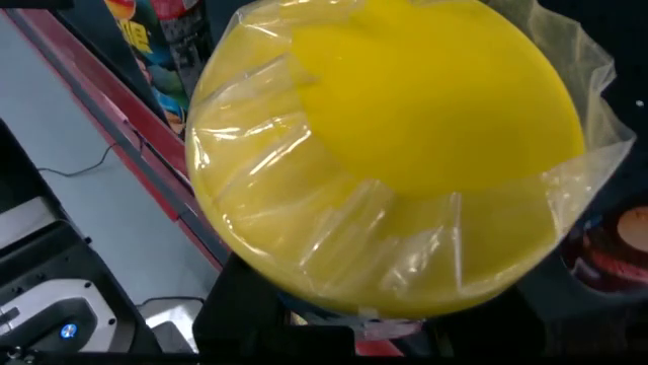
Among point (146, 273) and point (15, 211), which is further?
point (146, 273)

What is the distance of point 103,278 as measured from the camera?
420 millimetres

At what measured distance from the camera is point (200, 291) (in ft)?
3.676

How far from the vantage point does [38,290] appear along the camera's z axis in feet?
1.289

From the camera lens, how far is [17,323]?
369mm

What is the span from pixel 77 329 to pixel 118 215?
3.243ft

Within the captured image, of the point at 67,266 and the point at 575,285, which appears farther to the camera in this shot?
the point at 67,266

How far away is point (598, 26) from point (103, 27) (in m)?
0.574

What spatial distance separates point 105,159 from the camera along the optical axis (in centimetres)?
134.8

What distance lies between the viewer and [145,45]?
9.90 inches

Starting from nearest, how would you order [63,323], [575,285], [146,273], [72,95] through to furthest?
[575,285] → [63,323] → [146,273] → [72,95]

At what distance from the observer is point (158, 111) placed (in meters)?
0.377

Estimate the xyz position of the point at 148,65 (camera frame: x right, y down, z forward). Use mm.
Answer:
(-143, -96, 268)

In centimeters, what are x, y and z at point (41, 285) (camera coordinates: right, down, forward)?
(-34.0, 12.3, 39.7)

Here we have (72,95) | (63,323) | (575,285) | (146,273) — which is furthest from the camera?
(72,95)

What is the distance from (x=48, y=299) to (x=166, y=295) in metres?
0.795

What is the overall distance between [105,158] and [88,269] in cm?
111.5

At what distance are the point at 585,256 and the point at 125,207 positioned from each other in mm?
1384

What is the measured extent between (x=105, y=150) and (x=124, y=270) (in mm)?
506

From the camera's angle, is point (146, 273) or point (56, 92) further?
point (56, 92)

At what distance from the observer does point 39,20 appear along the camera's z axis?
484 millimetres

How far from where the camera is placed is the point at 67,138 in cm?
136.1

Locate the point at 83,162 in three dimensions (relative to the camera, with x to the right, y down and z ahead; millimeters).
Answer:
(-962, -82, 1319)
